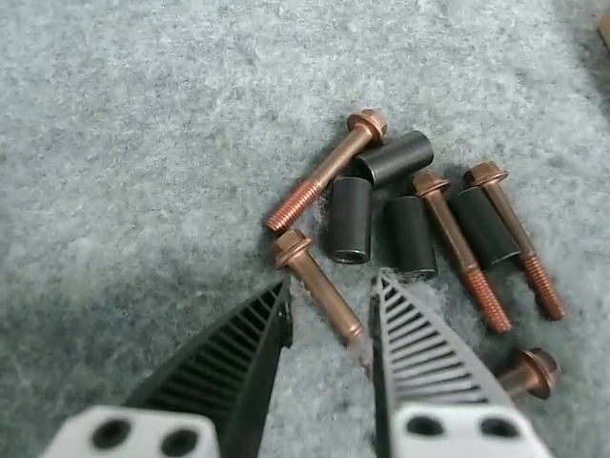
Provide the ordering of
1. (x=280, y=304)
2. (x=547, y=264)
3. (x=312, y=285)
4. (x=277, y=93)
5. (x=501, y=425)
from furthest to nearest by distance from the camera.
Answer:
(x=277, y=93) > (x=547, y=264) > (x=312, y=285) > (x=280, y=304) > (x=501, y=425)

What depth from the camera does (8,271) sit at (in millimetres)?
160

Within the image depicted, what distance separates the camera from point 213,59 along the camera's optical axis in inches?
8.35

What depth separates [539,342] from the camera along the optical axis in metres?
0.17

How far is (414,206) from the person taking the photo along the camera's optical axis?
0.18 meters

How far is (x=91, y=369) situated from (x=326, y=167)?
0.12 metres

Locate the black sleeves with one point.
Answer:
(350, 219)

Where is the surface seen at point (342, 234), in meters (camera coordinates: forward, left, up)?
(0.170, -0.015, -0.001)

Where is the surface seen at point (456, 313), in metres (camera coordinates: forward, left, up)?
(0.174, -0.061, -0.034)

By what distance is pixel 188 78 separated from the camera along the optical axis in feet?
0.68

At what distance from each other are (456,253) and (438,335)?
0.09 metres

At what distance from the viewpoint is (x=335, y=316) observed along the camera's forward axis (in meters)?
0.16

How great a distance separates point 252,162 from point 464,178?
0.321ft

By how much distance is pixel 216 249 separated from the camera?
6.80 inches

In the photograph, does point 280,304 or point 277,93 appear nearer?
point 280,304

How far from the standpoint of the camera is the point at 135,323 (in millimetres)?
158

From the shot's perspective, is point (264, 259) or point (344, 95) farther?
point (344, 95)

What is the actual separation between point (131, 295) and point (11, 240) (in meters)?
0.05
